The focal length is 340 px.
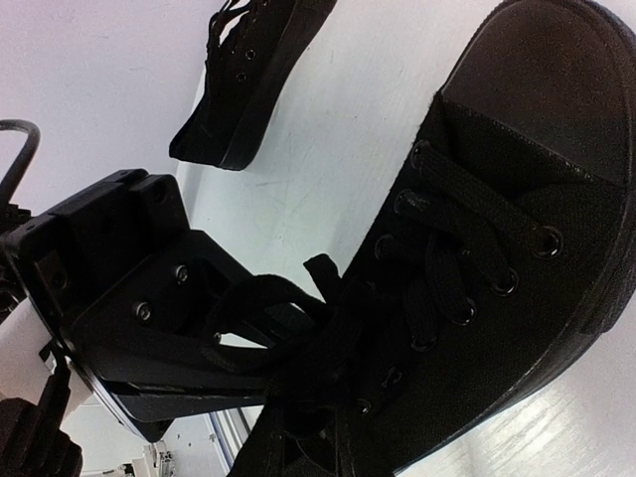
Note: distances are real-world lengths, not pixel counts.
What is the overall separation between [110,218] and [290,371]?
0.08 meters

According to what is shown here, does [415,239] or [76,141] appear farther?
[76,141]

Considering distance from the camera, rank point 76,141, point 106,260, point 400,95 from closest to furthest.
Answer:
point 106,260 → point 400,95 → point 76,141

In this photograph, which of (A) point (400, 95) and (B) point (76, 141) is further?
(B) point (76, 141)

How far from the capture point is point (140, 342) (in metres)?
0.09

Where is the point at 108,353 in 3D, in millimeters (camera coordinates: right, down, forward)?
(-60, 34, 85)

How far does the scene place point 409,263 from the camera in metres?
0.10

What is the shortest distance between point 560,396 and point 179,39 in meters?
0.62

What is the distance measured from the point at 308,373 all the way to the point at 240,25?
0.848 feet

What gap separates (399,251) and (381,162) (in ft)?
0.29

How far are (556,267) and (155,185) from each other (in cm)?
13.2

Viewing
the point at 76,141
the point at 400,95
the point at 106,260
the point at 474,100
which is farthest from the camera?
the point at 76,141

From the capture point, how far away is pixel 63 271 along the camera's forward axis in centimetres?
9.3

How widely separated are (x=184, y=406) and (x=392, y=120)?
0.533 feet

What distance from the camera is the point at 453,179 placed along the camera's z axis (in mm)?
87

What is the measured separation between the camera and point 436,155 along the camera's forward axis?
0.304ft

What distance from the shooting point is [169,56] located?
19.03 inches

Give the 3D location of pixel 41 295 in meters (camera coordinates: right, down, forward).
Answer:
(-0.089, 0.019, 0.088)

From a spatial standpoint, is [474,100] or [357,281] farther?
[357,281]

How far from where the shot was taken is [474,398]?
0.09 meters

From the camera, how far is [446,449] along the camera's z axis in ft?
0.43

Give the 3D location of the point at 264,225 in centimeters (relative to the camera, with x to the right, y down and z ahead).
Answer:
(-3.9, -1.2, 28.7)

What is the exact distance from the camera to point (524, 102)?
0.07 meters
